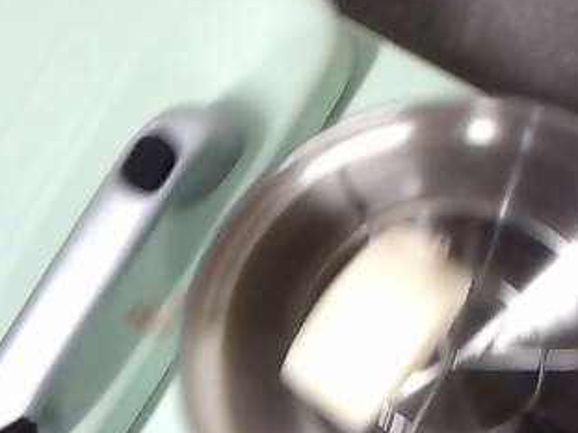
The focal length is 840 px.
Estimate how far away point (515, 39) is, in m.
0.367
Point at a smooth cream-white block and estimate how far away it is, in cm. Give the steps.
Pixel: (387, 309)
Edge pixels: (313, 404), (444, 240)
Apparent span = √((444 − 313)² + (404 − 240)²) = 210 px
True span ≈ 6.5 cm
Distance from the camera = focal length × true span ÷ apparent span = 840 × 6.5 ÷ 210 = 26.0 cm
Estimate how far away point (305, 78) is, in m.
0.298
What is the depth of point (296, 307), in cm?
25.7
